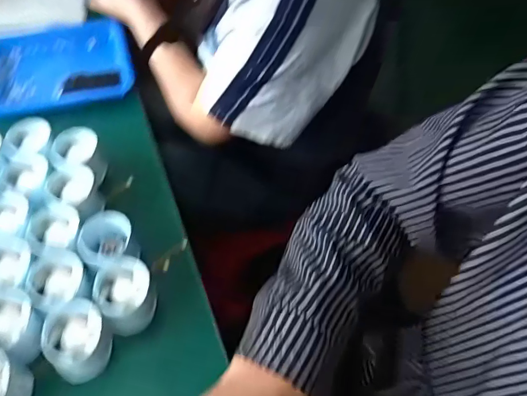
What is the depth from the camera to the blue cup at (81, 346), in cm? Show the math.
Opposite edges: (56, 308), (95, 377)
Real span across the line of sight ≈ 7.3 cm
Span in pixels = √((95 − 56)² + (377 − 308)²) = 79 px
Focal length ≈ 440 px
Distance from the camera = focal length × real span / span in pixels = 440 × 7.3 / 79 = 40.7 cm
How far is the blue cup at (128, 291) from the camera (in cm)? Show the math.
Opposite edges: (124, 256), (124, 336)
Real span across the line of sight ≈ 7.9 cm
Span in pixels = 336 − 256 = 80 px
Distance from the camera = focal length × real span / span in pixels = 440 × 7.9 / 80 = 43.5 cm
